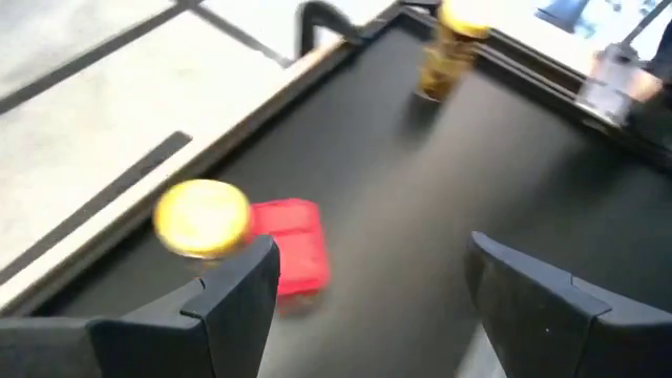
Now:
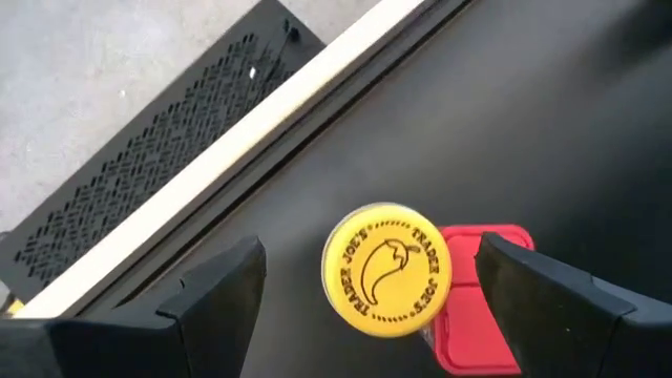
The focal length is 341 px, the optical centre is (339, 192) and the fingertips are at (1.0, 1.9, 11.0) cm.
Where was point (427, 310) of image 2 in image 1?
[236, 234]
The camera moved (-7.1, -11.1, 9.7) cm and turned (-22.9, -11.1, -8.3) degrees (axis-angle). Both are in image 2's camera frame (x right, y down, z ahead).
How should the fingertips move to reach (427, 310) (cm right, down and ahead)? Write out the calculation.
Match in image 1: (236, 234)
Lens distortion: small
Corrected for the turn = (236, 234) rotated by (22.9, 11.1, 8.3) degrees = (308, 85)
Shift in y = 85 - 310 = -225 px
Pixels from centre = 85 - 192 = -107 px
Depth = (focal length * move down - pixels from centre * move ahead) / shift = (341 * (-11.1) - (-107) * 9.7) / (-225) = (-3785.1 - (-1037.9)) / (-225) = -2747.2 / (-225) = 12.2 cm
Right of the camera = (x - centre x) * depth / focal length = (427 - 339) * 12.2 / 341 = 3.1 cm
Down from the camera = (y - centre y) * depth / focal length = (310 - 192) * 12.2 / 341 = 4.2 cm
From the fingertips = (right, down, depth) - fingertips = (3.1, 4.2, 12.2) - (1.0, 1.9, 11.0) = (2.1, 2.3, 1.2) cm
Between the fingers? no
